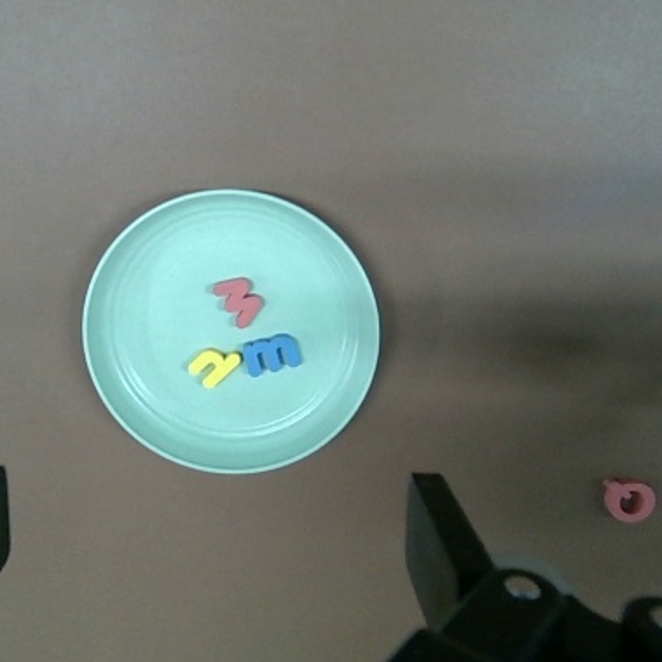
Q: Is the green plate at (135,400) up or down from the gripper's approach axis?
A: Down.
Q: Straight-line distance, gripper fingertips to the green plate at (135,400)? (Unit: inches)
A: 12.9 in.
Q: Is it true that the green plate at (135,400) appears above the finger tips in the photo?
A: Yes.
